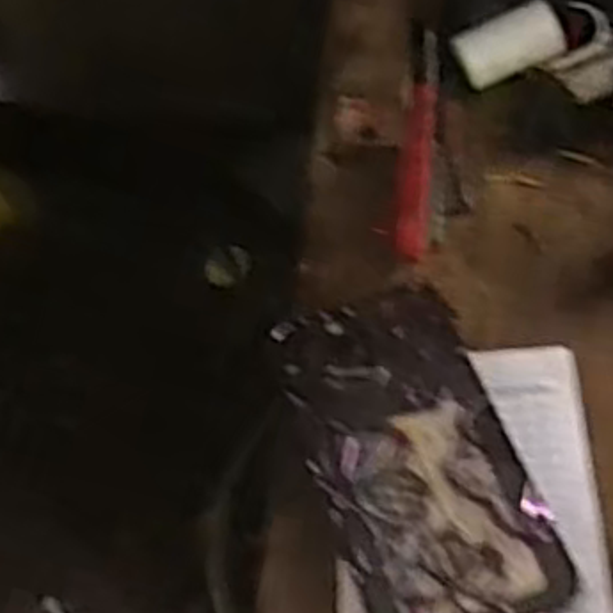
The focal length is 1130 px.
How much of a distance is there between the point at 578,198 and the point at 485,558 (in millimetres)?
198

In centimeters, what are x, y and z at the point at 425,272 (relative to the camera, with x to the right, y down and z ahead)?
(5.5, -1.6, 52.0)

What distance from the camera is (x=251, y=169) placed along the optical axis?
3.134ft

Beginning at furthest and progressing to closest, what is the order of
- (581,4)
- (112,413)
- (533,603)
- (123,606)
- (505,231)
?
1. (112,413)
2. (123,606)
3. (581,4)
4. (505,231)
5. (533,603)

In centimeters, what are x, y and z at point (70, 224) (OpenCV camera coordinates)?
(-20.0, -7.0, 97.6)

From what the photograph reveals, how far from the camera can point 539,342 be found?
50.4 cm

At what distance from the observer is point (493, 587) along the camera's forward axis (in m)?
0.42

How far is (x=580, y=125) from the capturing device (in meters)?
0.56

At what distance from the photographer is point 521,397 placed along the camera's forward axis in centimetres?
47.6

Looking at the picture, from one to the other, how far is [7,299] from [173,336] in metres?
0.14

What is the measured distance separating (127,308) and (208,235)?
9.0cm

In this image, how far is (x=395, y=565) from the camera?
42.7 centimetres

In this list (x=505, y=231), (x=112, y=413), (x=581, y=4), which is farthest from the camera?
(x=112, y=413)

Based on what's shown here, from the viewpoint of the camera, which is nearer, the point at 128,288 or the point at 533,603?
the point at 533,603

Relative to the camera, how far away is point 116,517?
0.85 metres

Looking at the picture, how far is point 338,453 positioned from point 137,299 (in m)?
0.52

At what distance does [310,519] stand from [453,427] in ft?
0.23

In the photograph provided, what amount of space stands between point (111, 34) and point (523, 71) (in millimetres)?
486

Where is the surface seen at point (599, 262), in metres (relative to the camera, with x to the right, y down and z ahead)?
(0.138, -0.021, 0.520)

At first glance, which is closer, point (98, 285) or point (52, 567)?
point (52, 567)

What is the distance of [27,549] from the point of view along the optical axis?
832 millimetres

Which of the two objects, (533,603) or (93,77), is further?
(93,77)

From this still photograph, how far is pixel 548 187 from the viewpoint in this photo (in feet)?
1.79
